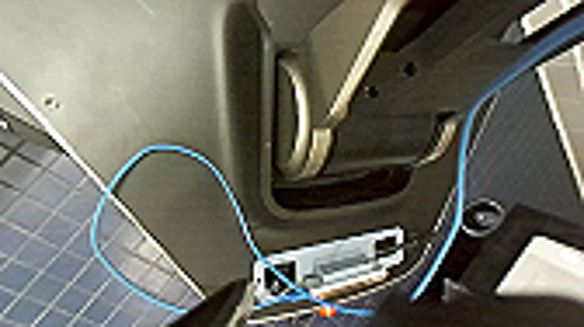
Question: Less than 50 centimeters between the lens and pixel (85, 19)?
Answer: yes

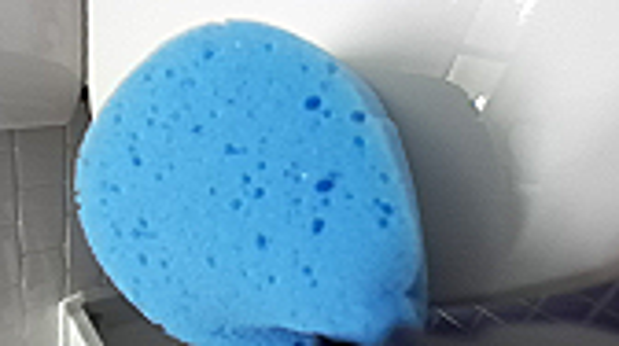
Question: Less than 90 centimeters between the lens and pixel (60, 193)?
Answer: yes

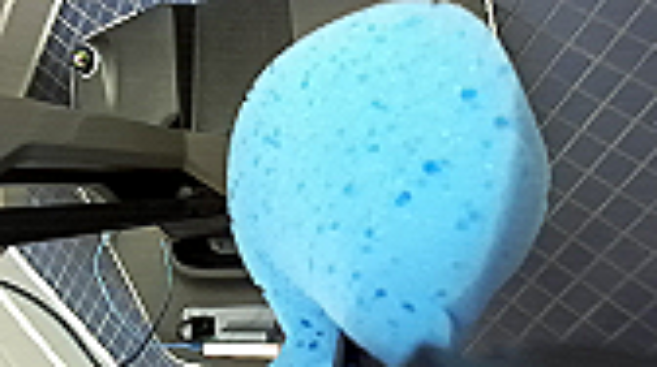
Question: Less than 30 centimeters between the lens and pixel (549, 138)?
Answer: no

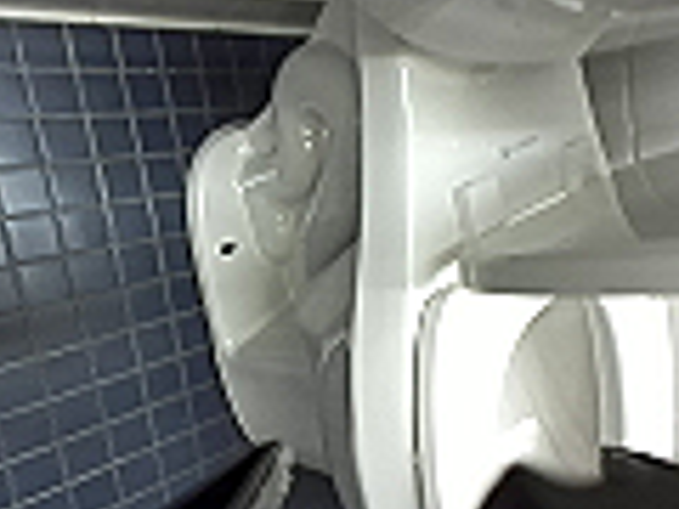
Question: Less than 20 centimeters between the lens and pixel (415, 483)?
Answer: no

